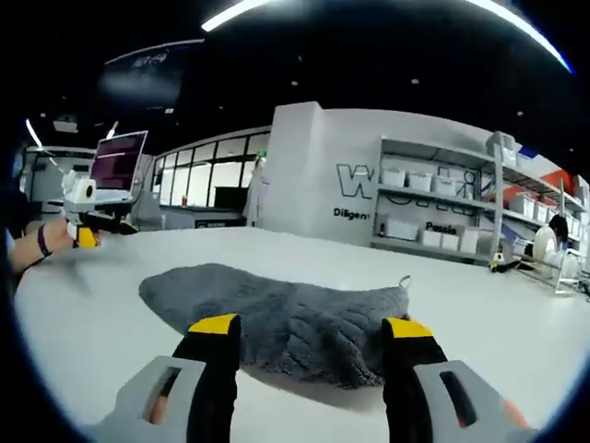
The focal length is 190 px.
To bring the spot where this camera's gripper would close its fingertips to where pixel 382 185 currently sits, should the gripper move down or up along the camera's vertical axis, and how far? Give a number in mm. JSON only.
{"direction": "up", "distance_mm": 537}

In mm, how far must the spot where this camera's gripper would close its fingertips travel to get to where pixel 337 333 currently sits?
33

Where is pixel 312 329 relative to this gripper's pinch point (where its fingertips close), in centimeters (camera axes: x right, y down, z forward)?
(-0.7, 3.0, 2.5)

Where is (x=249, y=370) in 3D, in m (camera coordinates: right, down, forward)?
(-0.050, 0.123, 0.134)

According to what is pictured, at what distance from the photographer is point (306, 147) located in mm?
2576

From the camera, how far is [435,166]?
7.015 feet

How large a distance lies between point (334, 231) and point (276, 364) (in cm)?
261.9

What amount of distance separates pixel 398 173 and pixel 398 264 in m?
1.66

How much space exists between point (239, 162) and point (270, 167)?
1.48 meters

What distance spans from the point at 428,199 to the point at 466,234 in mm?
674

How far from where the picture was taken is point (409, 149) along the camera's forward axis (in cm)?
199.1

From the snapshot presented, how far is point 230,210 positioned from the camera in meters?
2.71

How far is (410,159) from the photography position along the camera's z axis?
7.394ft

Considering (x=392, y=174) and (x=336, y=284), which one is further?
(x=392, y=174)

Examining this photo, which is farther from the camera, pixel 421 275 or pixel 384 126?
pixel 384 126

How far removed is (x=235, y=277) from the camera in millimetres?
301

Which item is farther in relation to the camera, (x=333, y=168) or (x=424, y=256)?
(x=333, y=168)

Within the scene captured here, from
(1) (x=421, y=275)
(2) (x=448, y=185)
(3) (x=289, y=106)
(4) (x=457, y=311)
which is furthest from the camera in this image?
(3) (x=289, y=106)

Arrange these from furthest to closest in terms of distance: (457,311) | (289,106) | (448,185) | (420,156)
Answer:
(289,106) → (420,156) → (448,185) → (457,311)

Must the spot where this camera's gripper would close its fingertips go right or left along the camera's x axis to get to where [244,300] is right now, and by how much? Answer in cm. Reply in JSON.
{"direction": "left", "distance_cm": 8.9}

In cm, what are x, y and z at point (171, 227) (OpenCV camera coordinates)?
(-180.3, -4.2, 213.7)

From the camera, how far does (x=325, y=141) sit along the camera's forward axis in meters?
2.69

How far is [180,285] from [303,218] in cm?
248.3

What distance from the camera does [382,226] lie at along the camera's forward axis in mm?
2230

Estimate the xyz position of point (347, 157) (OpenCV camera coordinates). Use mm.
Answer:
(572, -1041, 2600)

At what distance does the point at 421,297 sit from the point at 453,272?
0.37 m

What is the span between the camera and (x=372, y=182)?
8.193ft
